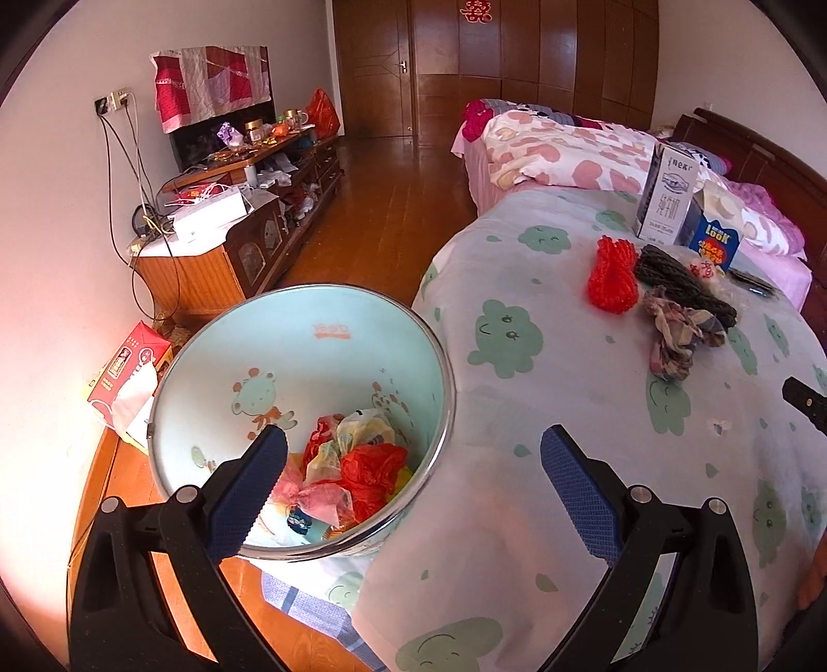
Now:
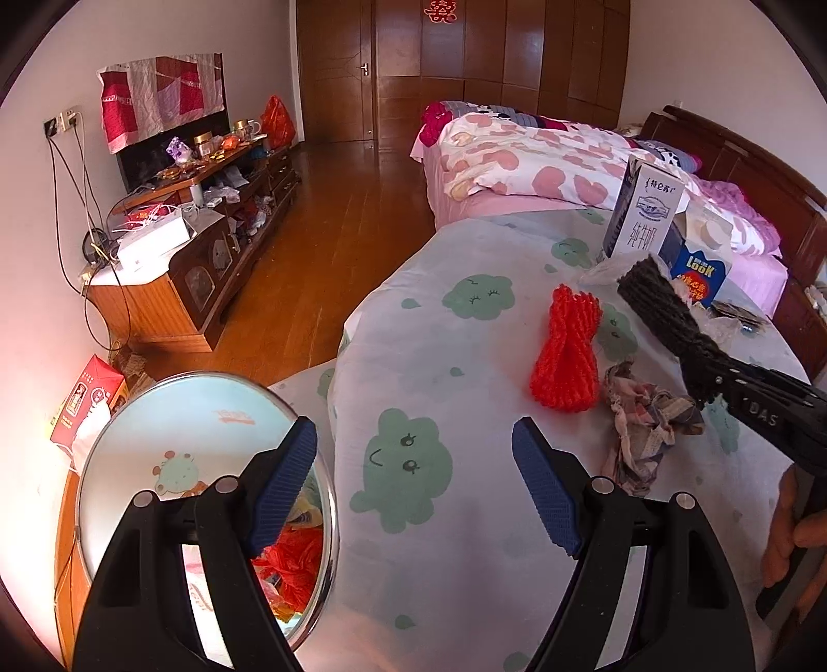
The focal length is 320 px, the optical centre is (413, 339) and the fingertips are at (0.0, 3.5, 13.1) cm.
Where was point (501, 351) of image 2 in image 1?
[565, 274]
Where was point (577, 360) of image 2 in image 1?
[622, 276]
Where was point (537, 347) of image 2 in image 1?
[591, 275]
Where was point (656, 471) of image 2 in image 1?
[692, 359]
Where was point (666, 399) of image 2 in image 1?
[693, 310]
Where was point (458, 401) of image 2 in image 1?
[539, 299]
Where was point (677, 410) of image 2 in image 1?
[702, 317]
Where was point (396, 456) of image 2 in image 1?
[500, 328]
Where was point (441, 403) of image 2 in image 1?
[528, 299]
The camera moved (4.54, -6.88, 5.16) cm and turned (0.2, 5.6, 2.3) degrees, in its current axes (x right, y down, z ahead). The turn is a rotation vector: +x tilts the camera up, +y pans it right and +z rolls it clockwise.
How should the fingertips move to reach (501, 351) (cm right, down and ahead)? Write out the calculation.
Same point in image 1: (565, 274)
Lens distortion: too large to triangulate
Depth by eye ≈ 21.1 cm
Right of the camera = (x − centre x) × depth / focal length = (501 − 413) × 21.1 / 320 = 5.8 cm
Down from the camera = (y − centre y) × depth / focal length = (351 − 339) × 21.1 / 320 = 0.8 cm
Offset = (right, down, depth) − fingertips = (5.8, 0.8, 21.1) − (0.0, 3.5, 13.1) = (5.8, -2.7, 8.0) cm
Is that point where the fingertips would close? no
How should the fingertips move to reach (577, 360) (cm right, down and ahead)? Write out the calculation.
Same point in image 1: (622, 276)
Lens distortion: too large to triangulate
Depth by eye ≈ 17.8 cm
Right of the camera ≈ 10.0 cm
Down from the camera ≈ 1.3 cm
Offset = (right, down, depth) − fingertips = (10.0, 1.3, 17.8) − (0.0, 3.5, 13.1) = (10.0, -2.2, 4.7) cm
Is that point where the fingertips would close? no
